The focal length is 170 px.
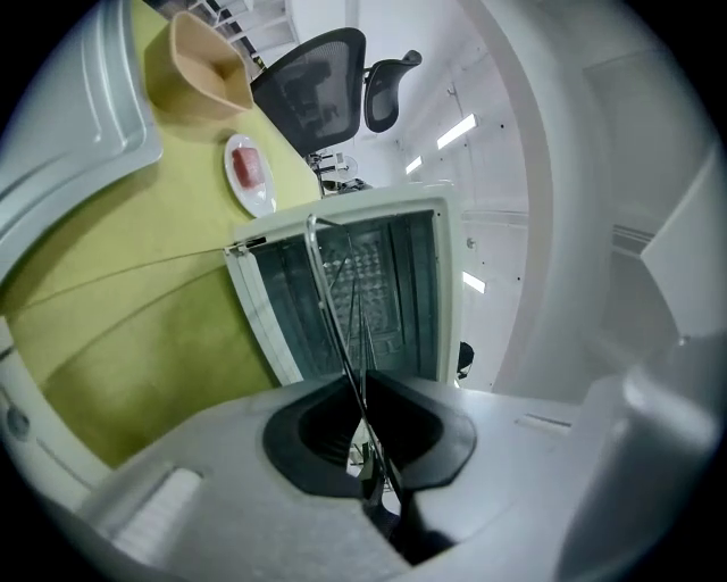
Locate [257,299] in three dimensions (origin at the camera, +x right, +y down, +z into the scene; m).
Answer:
(-0.124, 0.012, 0.185)

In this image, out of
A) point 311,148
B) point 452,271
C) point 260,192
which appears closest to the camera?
point 452,271

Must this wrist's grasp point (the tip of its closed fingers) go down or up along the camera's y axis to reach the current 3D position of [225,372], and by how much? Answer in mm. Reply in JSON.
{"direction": "down", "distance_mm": 33}

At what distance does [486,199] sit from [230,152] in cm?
366.4

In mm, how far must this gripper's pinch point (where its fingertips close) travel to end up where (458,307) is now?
144

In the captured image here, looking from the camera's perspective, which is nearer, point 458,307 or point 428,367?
point 458,307

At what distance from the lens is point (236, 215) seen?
0.198 meters

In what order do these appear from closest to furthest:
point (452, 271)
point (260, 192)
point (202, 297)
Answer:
point (202, 297) → point (452, 271) → point (260, 192)

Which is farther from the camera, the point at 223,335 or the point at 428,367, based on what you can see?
the point at 428,367

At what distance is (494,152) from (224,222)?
11.768 feet

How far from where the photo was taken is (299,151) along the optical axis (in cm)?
53.3

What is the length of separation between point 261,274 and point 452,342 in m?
0.268

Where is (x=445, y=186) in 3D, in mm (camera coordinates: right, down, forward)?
(87, -107, 152)

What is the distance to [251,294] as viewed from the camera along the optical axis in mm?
177

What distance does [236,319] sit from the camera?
177mm

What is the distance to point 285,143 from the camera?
1.332 ft

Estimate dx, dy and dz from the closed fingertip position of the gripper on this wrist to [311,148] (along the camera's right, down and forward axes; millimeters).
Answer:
(-208, -624, 451)

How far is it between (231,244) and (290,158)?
437 mm

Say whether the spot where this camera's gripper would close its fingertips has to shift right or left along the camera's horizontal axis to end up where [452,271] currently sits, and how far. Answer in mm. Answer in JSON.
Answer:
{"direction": "right", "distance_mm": 95}

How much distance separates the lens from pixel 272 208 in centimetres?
28.9

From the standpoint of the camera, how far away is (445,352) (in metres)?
0.224

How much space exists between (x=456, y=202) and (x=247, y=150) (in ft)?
0.978

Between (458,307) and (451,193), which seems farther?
(458,307)

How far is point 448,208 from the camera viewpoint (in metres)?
0.159

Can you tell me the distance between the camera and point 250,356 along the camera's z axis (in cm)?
18.6

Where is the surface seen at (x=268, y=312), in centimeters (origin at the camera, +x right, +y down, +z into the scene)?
(-11.7, 2.8, 20.0)
